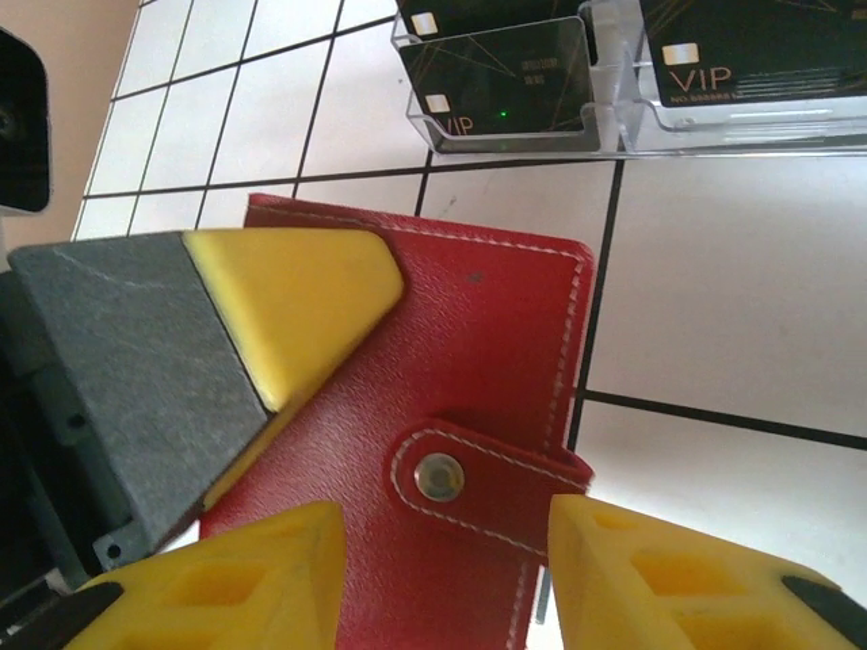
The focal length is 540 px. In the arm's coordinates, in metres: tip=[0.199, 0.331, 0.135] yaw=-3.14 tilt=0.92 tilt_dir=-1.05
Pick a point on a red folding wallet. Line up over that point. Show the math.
Red folding wallet: pixel (465, 373)
Where the gripper would land: (484, 524)
Error right in the picture ≈ 0.001 m
Error up in the picture ≈ 0.028 m
Picture right, in the arm's axes = (cos(yaw), sin(yaw)) = (cos(-3.14), sin(-3.14)) = (-1.000, -0.002)
Picture up, in the arm's axes = (-sin(yaw), cos(yaw)) = (0.002, -1.000)
Move = error right * picture right + error up * picture up = 0.001 * (-1.000, -0.002) + 0.028 * (0.002, -1.000) = (-0.001, -0.028) m
Target = tip + move = (0.199, 0.331) + (-0.001, -0.028) = (0.198, 0.303) m
Length of the move = sqrt((-0.001)^2 + (-0.028)^2) = 0.028 m
Lined up before moving (within 0.02 m)? 0.028 >= 0.02, so no
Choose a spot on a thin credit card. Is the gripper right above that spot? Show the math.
Thin credit card: pixel (519, 80)
Where the gripper would land: (484, 524)
Error right in the picture ≈ -0.015 m (measured parallel to the ground, though from here the point appears right of the landing spot)
Error up in the picture ≈ 0.166 m
Picture right, in the arm's axes = (cos(yaw), sin(yaw)) = (cos(-3.14), sin(-3.14)) = (-1.000, -0.002)
Picture up, in the arm's axes = (-sin(yaw), cos(yaw)) = (0.002, -1.000)
Move = error right * picture right + error up * picture up = -0.015 * (-1.000, -0.002) + 0.166 * (0.002, -1.000) = (0.015, -0.166) m
Target = tip + move = (0.199, 0.331) + (0.015, -0.166) = (0.214, 0.165) m
Length of the move = sqrt(0.015^2 + (-0.166)^2) = 0.167 m
Lined up (within 0.02 m)? 0.167 >= 0.02, so no
